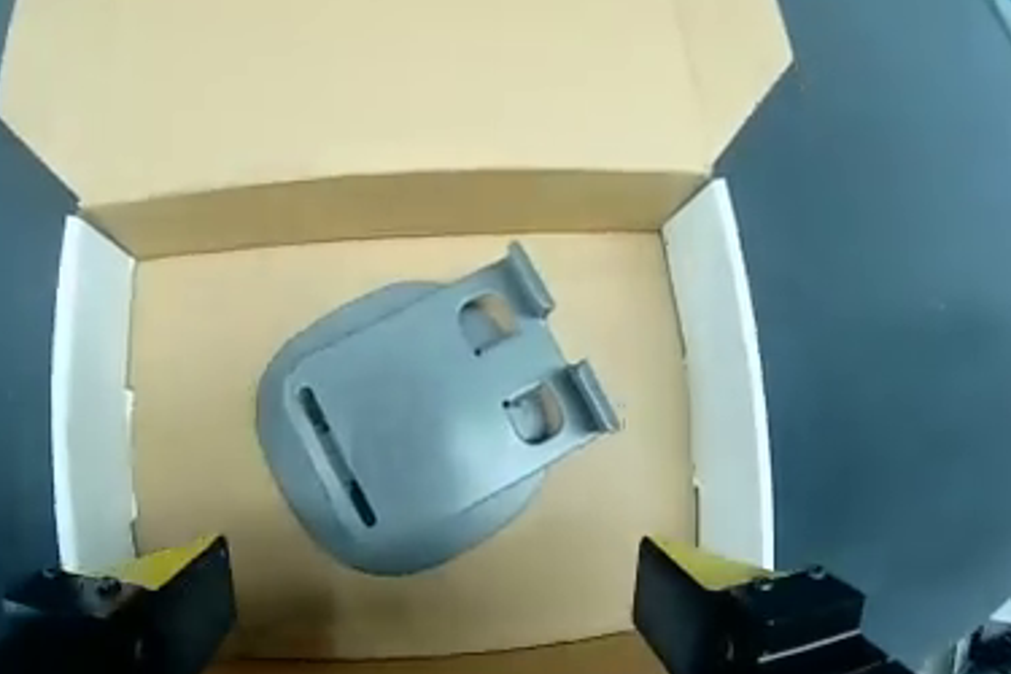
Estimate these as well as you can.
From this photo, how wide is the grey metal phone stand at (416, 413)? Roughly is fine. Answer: 10 cm
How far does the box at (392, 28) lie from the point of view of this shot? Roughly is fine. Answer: 16 cm
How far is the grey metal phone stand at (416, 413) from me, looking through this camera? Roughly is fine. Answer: 18 cm
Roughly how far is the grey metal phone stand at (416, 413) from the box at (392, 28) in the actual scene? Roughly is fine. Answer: 12 cm
